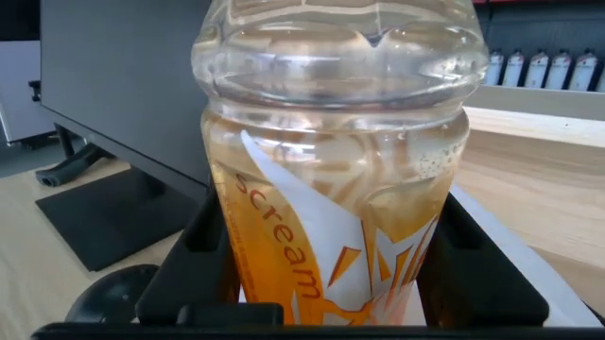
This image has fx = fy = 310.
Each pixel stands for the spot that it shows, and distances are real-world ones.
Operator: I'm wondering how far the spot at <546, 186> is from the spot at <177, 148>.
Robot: 36.7 cm or so.
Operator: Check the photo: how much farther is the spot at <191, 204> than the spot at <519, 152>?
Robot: 9.8 cm more distance.
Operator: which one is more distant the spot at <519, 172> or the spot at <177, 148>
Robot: My answer is the spot at <519, 172>.
